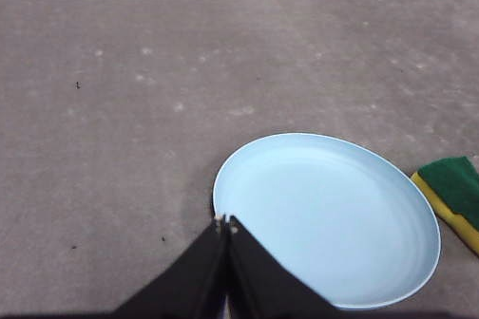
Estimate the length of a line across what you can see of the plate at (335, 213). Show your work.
Physical span ≈ 20.1 cm
Edges: (246, 145), (425, 283)
Apparent span = √((425 - 246)² + (283 - 145)²) = 226 px
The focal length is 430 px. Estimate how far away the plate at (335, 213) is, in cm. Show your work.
Distance = focal length · physical span / apparent span = 430 · 20.1 / 226 = 38.2 cm
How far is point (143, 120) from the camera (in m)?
0.500
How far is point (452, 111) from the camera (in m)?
0.579
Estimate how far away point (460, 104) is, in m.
0.593
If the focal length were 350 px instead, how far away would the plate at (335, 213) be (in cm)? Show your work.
Distance = focal length · physical span / apparent span = 350 · 20.1 / 226 = 31.1 cm
